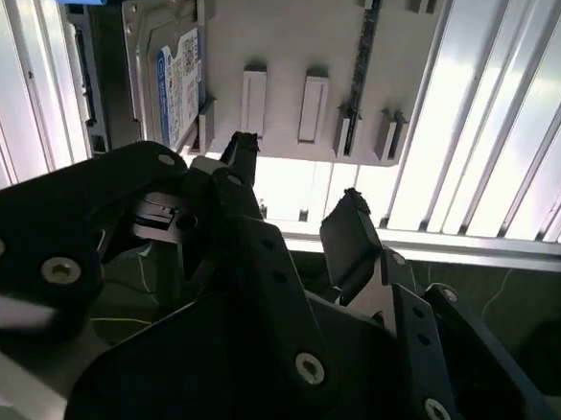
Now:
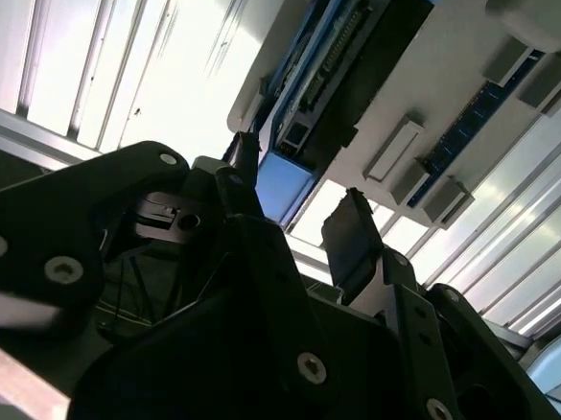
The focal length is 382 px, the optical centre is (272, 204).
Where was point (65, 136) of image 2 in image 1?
hidden
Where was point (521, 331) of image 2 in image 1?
[560, 239]
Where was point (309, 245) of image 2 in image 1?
[289, 222]
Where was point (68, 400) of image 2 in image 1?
on the gripper
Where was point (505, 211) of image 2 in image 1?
[467, 122]
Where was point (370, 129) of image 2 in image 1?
[281, 99]
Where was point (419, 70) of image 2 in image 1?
[295, 27]
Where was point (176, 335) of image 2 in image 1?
on the gripper
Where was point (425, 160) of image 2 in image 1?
[347, 106]
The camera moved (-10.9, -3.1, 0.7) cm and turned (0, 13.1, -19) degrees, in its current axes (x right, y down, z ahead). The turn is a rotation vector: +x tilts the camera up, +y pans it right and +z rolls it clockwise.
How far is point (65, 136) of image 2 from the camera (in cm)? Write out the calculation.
In image 1: hidden, so can't triangulate
Estimated depth ≈ 30.8 cm
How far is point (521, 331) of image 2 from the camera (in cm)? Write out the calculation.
In image 1: (560, 239)
Lens distortion: small
Without the rotation = (560, 239) rotated by (0, -13.1, 19) degrees = (420, 302)
Shift in x = 420 - 521 = -101 px
Pixels from centre = 420 - 272 = 148 px
Depth = (focal length * move right - pixels from centre * move ahead) / shift = (382 * (-10.9) - 148 * 0.7) / (-101) = (-4163.8 - 103.6) / (-101) = -4267.4 / (-101) = 42.3 cm
